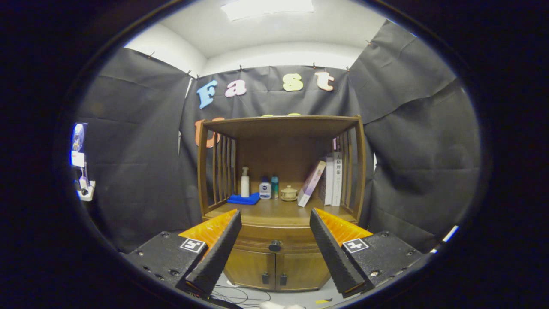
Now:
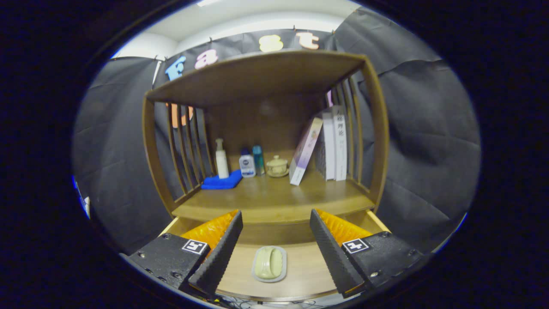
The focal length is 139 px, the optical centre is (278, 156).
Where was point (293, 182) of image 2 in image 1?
[300, 204]
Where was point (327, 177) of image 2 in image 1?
[326, 203]
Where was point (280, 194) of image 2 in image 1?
[289, 212]
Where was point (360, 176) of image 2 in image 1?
[348, 202]
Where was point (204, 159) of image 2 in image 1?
[231, 180]
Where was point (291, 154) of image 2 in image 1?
[301, 185]
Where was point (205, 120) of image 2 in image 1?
[236, 149]
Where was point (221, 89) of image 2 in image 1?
[256, 131]
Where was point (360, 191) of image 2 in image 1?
[347, 212]
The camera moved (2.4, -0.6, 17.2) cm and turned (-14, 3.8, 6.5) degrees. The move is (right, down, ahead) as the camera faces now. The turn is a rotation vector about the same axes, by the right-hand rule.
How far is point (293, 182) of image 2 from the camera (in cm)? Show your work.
In image 1: (300, 204)
Lens distortion: too large to triangulate
Depth ≈ 42.4 cm
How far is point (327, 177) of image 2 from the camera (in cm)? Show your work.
In image 1: (326, 203)
Lens distortion: too large to triangulate
Depth ≈ 42.5 cm
